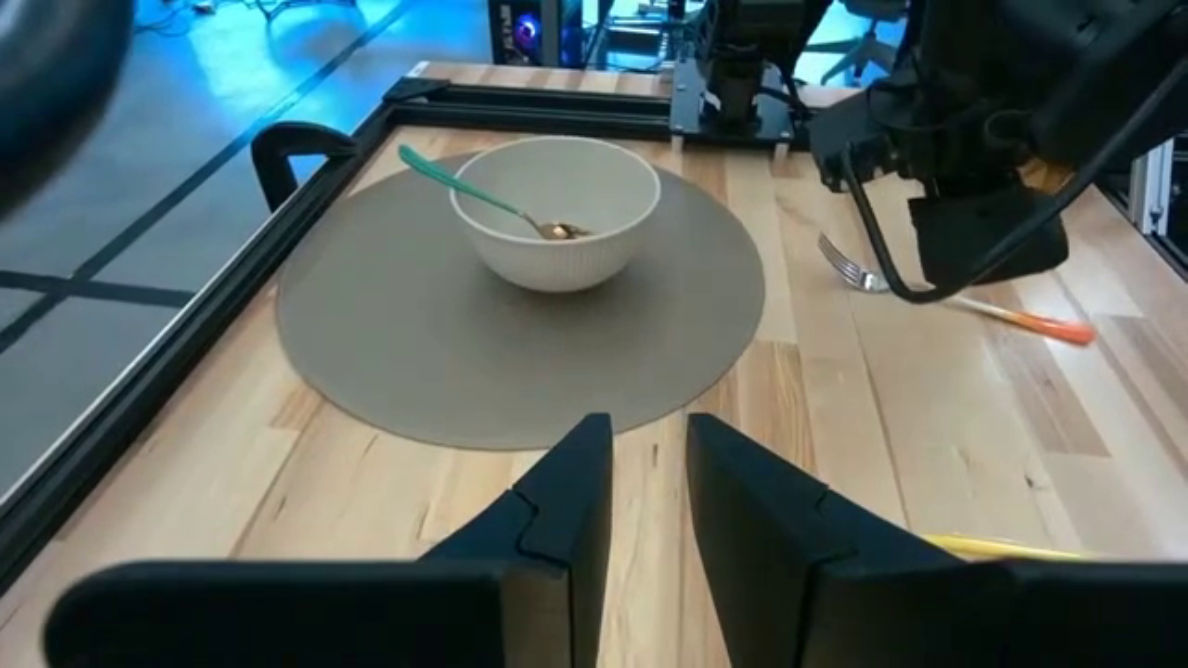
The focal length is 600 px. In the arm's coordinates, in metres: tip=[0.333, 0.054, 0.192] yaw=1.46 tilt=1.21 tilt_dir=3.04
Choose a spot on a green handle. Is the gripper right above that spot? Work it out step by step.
Green handle: at (455, 182)
Where the gripper would land: below the picture
Offset right in the picture ≈ -0.116 m
Offset up in the picture ≈ 0.326 m
Picture right, in the arm's axes = (cos(yaw), sin(yaw)) = (cos(1.46), sin(1.46)) = (0.111, 0.994)
Picture up, in the arm's axes = (-sin(yaw), cos(yaw)) = (-0.994, 0.111)
Move = offset right * picture right + offset up * picture up = -0.116 * (0.111, 0.994) + 0.326 * (-0.994, 0.111) = (-0.337, -0.079) m
New position = tip + move = (0.333, 0.054) + (-0.337, -0.079) = (-0.004, -0.025) m
Length of the move = sqrt((-0.337)^2 + (-0.079)^2) = 0.346 m
Lined up (within 0.02 m)? 0.346 >= 0.02, so no
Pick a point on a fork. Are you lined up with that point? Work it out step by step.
Fork: at (864, 279)
Where the gripper would land: below the picture
Offset right in the picture ≈ 0.191 m
Offset up in the picture ≈ 0.319 m
Picture right, in the arm's axes = (cos(yaw), sin(yaw)) = (cos(1.46), sin(1.46)) = (0.111, 0.994)
Picture up, in the arm's axes = (-sin(yaw), cos(yaw)) = (-0.994, 0.111)
Move = offset right * picture right + offset up * picture up = 0.191 * (0.111, 0.994) + 0.319 * (-0.994, 0.111) = (-0.296, 0.225) m
New position = tip + move = (0.333, 0.054) + (-0.296, 0.225) = (0.037, 0.279) m
Length of the move = sqrt((-0.296)^2 + 0.225^2) = 0.372 m
Lined up (within 0.02 m)? 0.372 >= 0.02, so no
